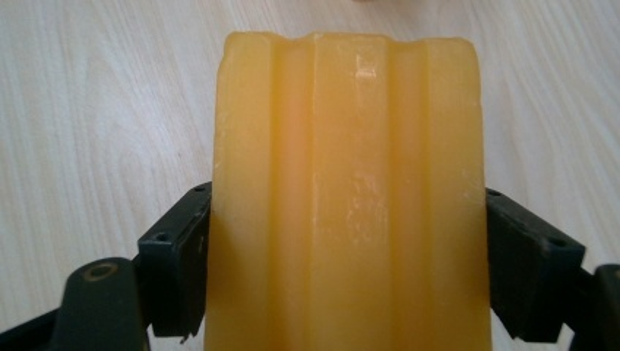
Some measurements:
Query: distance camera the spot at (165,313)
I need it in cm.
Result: 6.7 centimetres
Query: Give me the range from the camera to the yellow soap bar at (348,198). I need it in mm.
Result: 74 millimetres
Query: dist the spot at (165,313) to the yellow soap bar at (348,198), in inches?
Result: 1.8 inches
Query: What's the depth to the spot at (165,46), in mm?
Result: 158 millimetres
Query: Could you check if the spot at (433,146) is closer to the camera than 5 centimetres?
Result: no
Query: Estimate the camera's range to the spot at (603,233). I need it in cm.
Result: 15.6 centimetres
